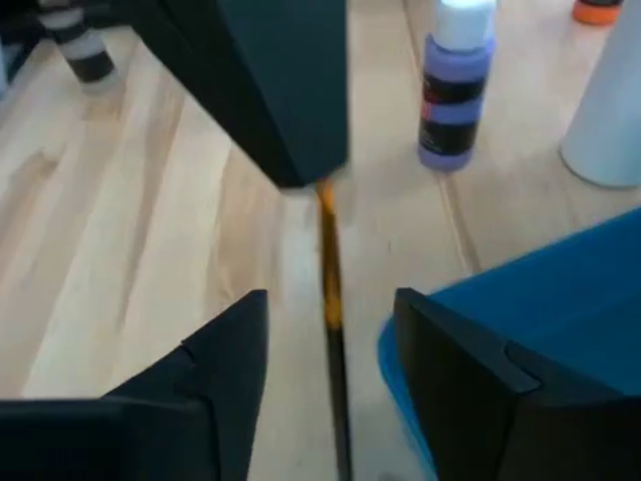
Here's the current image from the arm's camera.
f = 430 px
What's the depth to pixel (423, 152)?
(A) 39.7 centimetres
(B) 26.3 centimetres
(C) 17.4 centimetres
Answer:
(B) 26.3 centimetres
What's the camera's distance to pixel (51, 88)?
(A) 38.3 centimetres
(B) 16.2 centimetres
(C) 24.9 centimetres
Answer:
(A) 38.3 centimetres
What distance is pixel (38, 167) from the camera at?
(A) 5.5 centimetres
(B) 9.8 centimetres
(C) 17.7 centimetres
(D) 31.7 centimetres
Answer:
(D) 31.7 centimetres
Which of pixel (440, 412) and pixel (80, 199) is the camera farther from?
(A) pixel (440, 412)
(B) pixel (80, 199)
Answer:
(B) pixel (80, 199)
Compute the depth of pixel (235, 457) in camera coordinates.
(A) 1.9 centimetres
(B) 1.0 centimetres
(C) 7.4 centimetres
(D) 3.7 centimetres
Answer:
(C) 7.4 centimetres
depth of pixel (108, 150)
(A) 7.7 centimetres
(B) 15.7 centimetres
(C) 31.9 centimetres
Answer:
(C) 31.9 centimetres
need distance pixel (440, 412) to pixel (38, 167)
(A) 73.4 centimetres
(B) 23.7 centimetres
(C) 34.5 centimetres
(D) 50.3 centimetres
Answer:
(C) 34.5 centimetres
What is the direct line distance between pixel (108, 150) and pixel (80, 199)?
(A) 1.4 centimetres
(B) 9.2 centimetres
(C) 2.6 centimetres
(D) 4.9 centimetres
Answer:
(D) 4.9 centimetres
